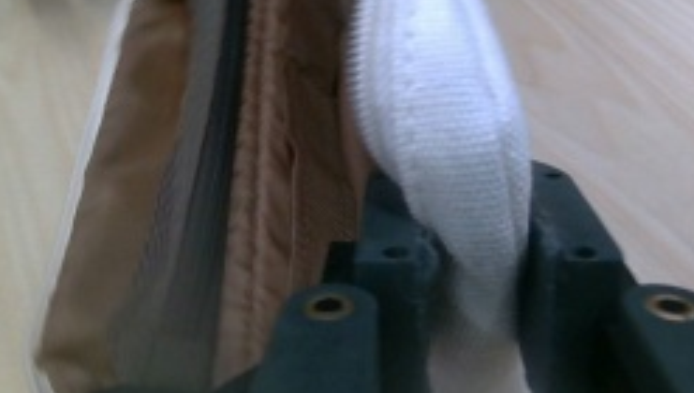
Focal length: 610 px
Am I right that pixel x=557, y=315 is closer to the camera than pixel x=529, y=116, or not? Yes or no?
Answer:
yes
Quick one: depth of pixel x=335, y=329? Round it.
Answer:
7 cm
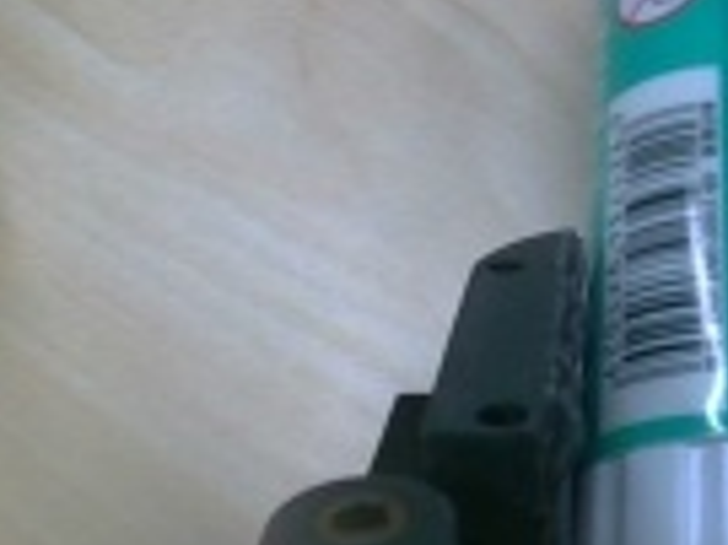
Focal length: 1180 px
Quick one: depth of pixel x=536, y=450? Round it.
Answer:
7 cm
